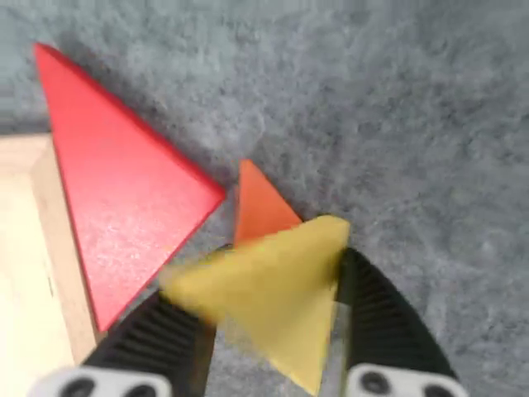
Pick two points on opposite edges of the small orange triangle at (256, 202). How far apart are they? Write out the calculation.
Physical size ≈ 1.8 cm
Opposite edges: (236, 201), (289, 205)
Apparent size = √((289 - 236)² + (205 - 201)²) = 53 px
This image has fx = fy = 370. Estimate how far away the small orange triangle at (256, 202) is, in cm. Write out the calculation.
Distance from the camera = focal length · physical size / apparent size = 370 · 1.8 / 53 = 12.6 cm
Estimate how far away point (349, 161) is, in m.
0.126
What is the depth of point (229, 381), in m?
0.152
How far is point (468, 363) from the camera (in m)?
0.147
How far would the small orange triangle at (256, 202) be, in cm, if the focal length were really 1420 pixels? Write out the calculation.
Distance from the camera = focal length · physical size / apparent size = 1420 · 1.8 / 53 = 48.2 cm
